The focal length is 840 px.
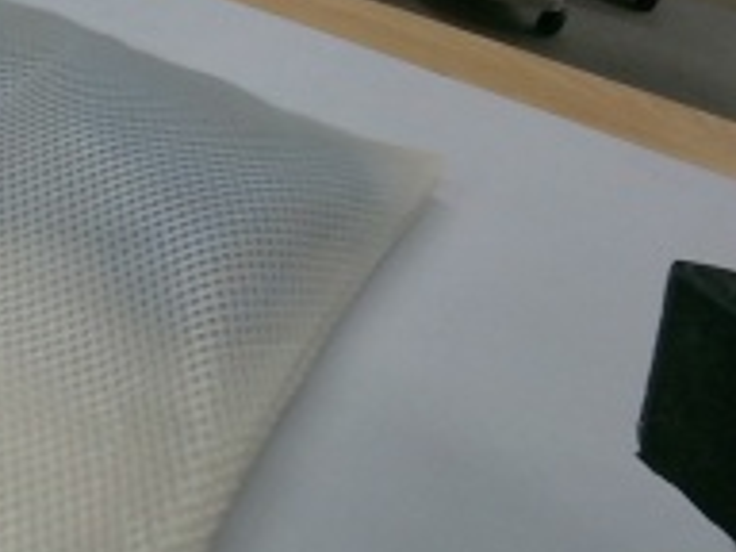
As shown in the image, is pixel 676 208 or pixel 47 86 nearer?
pixel 47 86

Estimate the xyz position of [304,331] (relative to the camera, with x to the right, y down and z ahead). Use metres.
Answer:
(-0.020, 0.017, 0.256)

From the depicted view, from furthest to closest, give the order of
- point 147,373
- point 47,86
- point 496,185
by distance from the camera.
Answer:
point 496,185, point 47,86, point 147,373

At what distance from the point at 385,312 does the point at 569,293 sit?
72 millimetres

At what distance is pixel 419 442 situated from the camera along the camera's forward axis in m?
0.256

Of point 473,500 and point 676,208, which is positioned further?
point 676,208

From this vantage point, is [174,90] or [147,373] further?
[174,90]

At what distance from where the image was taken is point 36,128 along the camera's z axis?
0.888 ft

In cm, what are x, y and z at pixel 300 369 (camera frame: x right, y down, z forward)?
(-2.1, 2.8, 25.4)

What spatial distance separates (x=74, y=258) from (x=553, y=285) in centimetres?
17.4

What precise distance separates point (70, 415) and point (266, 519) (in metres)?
0.060

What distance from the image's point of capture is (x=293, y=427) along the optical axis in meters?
0.248

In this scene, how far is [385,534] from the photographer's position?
23.1 cm

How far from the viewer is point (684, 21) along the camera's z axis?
192.1 cm

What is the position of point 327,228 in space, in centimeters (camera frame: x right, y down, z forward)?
(-1.4, -1.6, 27.6)

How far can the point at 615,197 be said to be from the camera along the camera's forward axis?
0.373 m

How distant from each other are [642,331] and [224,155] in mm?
158

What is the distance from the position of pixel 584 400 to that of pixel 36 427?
0.171 m

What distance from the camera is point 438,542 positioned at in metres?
0.235

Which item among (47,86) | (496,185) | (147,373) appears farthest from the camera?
(496,185)

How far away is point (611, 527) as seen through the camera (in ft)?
0.829

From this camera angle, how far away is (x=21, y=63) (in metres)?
0.293

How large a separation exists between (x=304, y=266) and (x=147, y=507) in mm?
90
